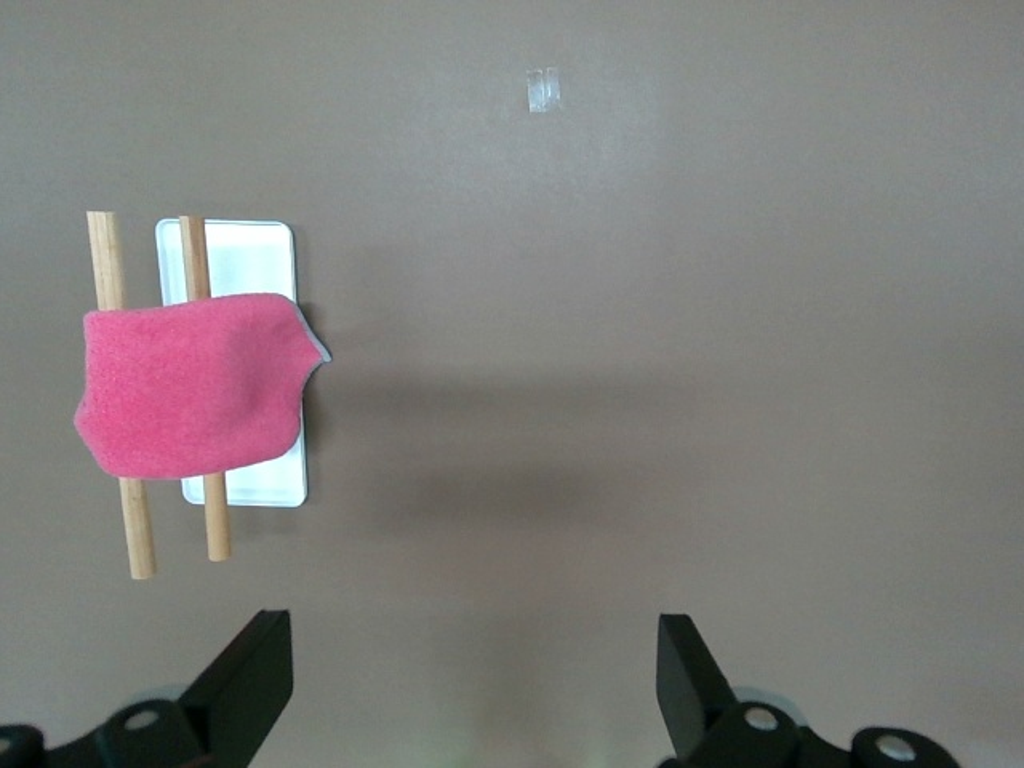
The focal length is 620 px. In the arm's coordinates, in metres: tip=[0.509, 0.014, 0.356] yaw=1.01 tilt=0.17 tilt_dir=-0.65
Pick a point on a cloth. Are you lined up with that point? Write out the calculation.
Cloth: pixel (194, 384)
Where the gripper would land: (510, 354)
Offset right in the image: about -0.200 m
Offset up in the image: about 0.008 m, after correcting for the viewing angle (in raw pixels, the point is below the landing spot)
Image right, in the arm's axes = (cos(yaw), sin(yaw)) = (cos(1.01), sin(1.01)) = (0.532, 0.847)
Image up, in the arm's axes = (-sin(yaw), cos(yaw)) = (-0.847, 0.532)
Move = offset right * image right + offset up * image up = -0.200 * (0.532, 0.847) + 0.008 * (-0.847, 0.532) = (-0.113, -0.165) m
Target = tip + move = (0.509, 0.014) + (-0.113, -0.165) = (0.396, -0.151) m
Length of the move = sqrt((-0.113)^2 + (-0.165)^2) = 0.200 m
Lined up (within 0.02 m)? 0.200 >= 0.02, so no
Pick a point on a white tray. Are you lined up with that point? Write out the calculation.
White tray: pixel (250, 255)
Where the gripper would land: (510, 354)
Offset right in the image: about -0.206 m
Offset up in the image: about 0.085 m
Image right, in the arm's axes = (cos(yaw), sin(yaw)) = (cos(1.01), sin(1.01)) = (0.532, 0.847)
Image up, in the arm's axes = (-sin(yaw), cos(yaw)) = (-0.847, 0.532)
Move = offset right * image right + offset up * image up = -0.206 * (0.532, 0.847) + 0.085 * (-0.847, 0.532) = (-0.182, -0.129) m
Target = tip + move = (0.509, 0.014) + (-0.182, -0.129) = (0.327, -0.115) m
Length of the move = sqrt((-0.182)^2 + (-0.129)^2) = 0.223 m
Lined up (within 0.02 m)? 0.223 >= 0.02, so no
